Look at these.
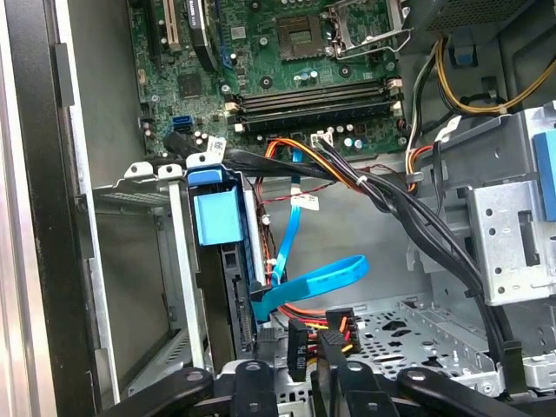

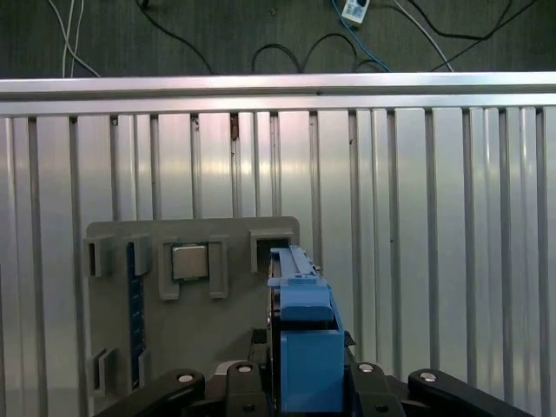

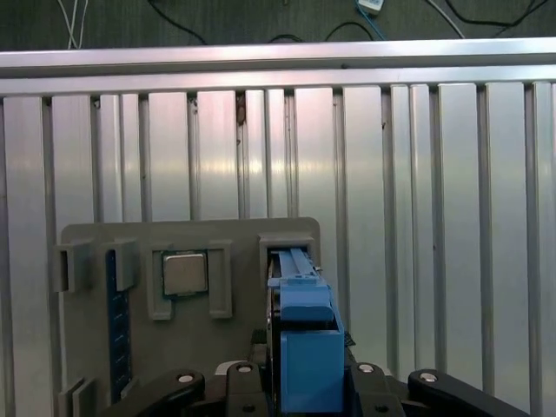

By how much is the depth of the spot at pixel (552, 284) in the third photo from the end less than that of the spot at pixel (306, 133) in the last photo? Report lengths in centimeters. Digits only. 10.8
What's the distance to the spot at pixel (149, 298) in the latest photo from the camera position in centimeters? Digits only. 26.4
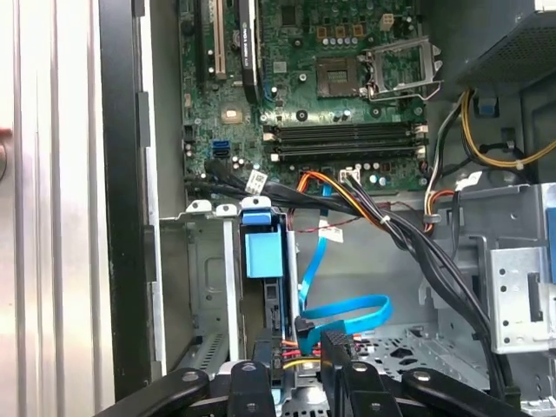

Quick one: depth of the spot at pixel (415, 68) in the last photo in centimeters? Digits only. 34.9
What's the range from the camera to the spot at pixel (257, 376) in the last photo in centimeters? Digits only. 10.1
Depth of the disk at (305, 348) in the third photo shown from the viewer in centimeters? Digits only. 11.4
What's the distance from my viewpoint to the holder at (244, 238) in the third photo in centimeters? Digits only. 27.5
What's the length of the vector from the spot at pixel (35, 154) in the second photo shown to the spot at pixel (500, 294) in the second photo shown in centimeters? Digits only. 49.9
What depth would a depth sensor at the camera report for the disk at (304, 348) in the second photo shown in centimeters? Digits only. 11.1
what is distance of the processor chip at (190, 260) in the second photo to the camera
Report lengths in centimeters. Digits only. 32.8
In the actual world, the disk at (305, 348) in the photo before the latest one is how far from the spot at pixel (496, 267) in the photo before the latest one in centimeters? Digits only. 24.5
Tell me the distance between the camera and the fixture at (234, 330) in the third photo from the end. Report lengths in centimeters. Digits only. 34.0
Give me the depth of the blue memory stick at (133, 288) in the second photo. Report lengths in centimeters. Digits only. 32.0
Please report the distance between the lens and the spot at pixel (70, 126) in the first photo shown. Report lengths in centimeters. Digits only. 17.1
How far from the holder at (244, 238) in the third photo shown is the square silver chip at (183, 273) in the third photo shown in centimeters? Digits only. 5.4
